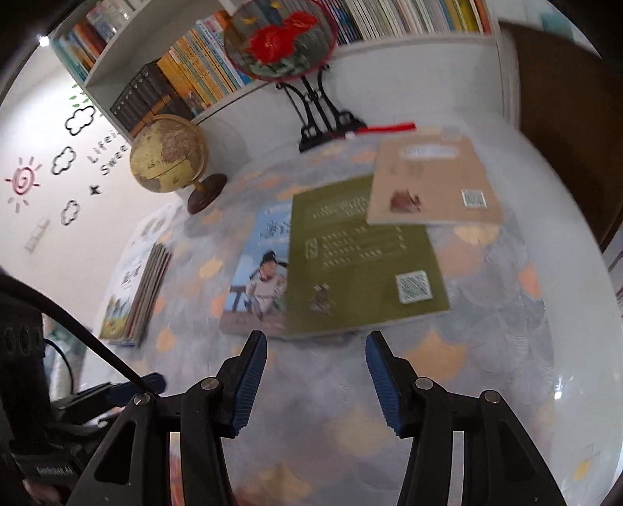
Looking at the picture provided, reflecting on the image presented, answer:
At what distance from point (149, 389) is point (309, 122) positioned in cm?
49.6

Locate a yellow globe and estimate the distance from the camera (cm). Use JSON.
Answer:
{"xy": [168, 156], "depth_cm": 36.8}

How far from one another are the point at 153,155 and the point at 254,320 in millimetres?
391

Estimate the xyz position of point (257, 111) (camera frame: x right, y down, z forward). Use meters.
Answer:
(-0.125, -0.359, 0.432)

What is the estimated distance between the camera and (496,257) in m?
0.189

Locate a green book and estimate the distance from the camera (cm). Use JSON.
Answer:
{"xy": [358, 257], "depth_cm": 24.7}

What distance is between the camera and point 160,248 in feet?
1.401

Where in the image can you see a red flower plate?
[288, 51]

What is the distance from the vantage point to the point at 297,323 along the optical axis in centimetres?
23.7

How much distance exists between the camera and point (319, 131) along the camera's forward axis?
433 millimetres

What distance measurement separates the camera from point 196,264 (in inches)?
15.16

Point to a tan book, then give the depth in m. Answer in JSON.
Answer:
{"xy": [432, 183], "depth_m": 0.266}

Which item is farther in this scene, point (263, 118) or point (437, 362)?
point (263, 118)

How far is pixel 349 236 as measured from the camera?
0.870 feet

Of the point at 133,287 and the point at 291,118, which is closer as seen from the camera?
the point at 133,287

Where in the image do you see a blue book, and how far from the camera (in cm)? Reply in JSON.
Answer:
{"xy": [259, 273], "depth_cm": 29.9}

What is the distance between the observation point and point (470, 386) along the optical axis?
0.148m

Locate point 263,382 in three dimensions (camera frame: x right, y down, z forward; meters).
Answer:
(-0.052, 0.112, 0.225)

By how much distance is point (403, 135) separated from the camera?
13.92 inches

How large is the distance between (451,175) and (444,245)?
4.82 inches

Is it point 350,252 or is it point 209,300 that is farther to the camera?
point 209,300

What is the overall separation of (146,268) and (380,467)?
489 millimetres
